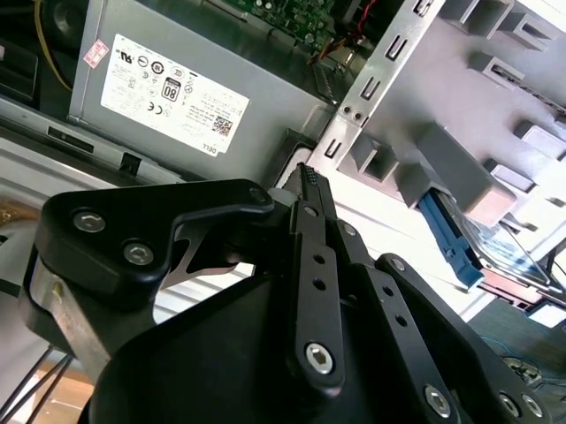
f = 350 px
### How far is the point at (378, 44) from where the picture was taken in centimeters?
I'd estimate 16.8 centimetres.

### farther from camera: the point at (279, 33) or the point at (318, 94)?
The point at (279, 33) lies farther out.

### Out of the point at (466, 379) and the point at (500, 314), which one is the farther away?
The point at (500, 314) is deeper.

